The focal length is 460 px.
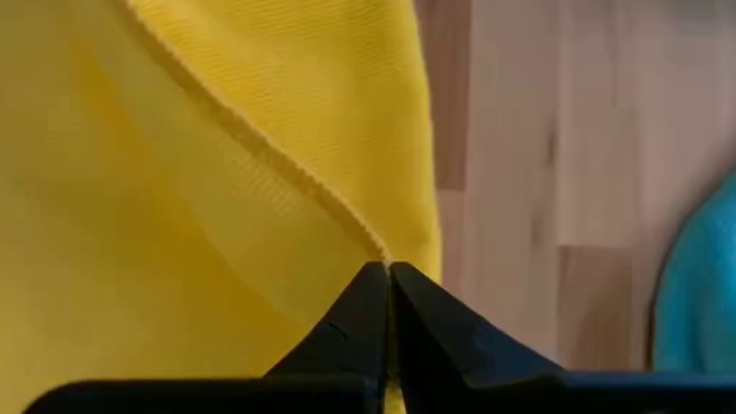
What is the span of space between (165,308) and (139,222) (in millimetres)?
30

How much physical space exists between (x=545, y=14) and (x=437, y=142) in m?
0.081

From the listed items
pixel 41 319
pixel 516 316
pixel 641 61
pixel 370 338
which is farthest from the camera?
pixel 641 61

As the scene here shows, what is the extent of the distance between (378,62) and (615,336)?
15.4cm

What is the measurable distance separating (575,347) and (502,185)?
0.075 m

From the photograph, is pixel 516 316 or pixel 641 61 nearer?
pixel 516 316

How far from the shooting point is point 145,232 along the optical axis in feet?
0.488

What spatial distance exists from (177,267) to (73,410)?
0.403ft

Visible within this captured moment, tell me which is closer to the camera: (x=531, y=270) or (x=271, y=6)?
(x=271, y=6)

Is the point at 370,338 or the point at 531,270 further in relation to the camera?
the point at 531,270

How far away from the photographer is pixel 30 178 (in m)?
0.143

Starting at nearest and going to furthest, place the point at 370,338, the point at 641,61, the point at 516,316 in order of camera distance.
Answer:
the point at 370,338, the point at 516,316, the point at 641,61

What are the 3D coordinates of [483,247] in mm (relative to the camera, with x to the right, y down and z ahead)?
(47, 16, 188)

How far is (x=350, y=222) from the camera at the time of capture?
0.432 ft

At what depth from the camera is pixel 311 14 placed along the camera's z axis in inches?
6.24

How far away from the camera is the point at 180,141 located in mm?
143

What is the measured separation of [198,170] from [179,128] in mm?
15

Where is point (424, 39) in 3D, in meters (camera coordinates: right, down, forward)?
(0.023, -0.069, 0.189)

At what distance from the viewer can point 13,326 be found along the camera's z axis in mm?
137

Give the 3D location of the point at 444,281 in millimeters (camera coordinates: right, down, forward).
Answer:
(30, 29, 182)

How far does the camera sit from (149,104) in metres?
0.144

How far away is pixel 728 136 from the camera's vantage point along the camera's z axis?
227 mm

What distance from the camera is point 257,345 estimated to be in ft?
0.499
